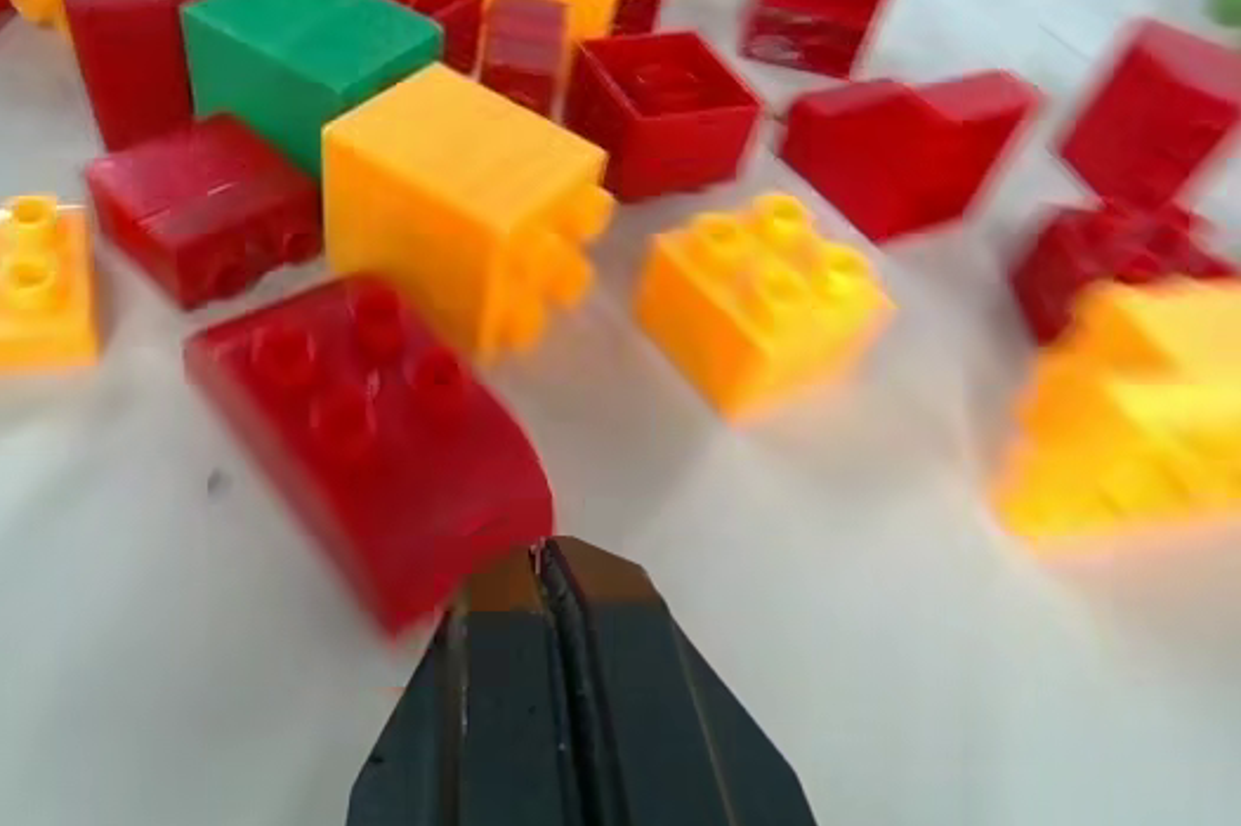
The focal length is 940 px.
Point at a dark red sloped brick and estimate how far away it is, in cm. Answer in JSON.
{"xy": [373, 440], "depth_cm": 12.8}
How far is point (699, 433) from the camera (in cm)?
16.3
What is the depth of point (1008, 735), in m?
0.133
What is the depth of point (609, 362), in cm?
17.1
